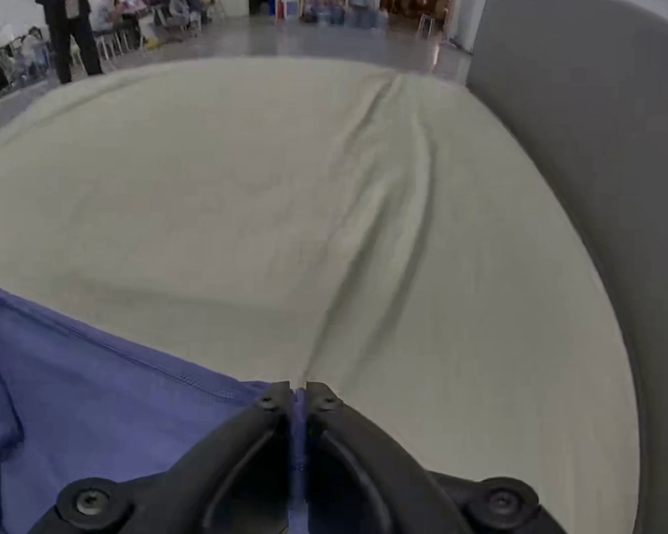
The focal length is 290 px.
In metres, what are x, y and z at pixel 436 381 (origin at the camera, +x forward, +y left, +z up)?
(0.278, -0.110, -0.119)

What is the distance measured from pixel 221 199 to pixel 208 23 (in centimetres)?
627.0

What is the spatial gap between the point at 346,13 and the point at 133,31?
3.74 metres

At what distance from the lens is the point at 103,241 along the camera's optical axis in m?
0.32

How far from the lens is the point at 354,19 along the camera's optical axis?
13.343ft

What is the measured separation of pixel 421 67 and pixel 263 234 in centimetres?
376.3

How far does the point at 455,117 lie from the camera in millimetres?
679

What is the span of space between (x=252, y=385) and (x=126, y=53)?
17.185 feet

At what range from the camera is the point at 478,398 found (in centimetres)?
27.0

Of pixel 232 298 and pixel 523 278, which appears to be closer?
pixel 232 298

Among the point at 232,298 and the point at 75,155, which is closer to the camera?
the point at 232,298

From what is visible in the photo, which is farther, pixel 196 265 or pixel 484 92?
pixel 484 92

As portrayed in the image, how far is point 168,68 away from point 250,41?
3219 mm

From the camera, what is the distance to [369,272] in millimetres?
346

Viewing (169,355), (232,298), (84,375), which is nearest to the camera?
(84,375)

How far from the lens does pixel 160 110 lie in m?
0.55

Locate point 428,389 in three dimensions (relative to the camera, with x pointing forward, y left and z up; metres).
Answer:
(0.272, -0.100, -0.125)

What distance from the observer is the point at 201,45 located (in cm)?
283.5

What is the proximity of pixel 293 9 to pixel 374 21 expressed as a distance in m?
1.65

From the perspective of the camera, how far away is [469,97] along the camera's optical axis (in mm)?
835

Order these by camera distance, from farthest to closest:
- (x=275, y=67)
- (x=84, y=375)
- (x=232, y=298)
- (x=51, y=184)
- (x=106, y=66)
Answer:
1. (x=106, y=66)
2. (x=275, y=67)
3. (x=51, y=184)
4. (x=232, y=298)
5. (x=84, y=375)

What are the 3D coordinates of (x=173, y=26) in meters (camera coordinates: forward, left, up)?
(2.742, 2.214, 3.573)

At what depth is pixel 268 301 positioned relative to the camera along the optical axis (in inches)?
12.04
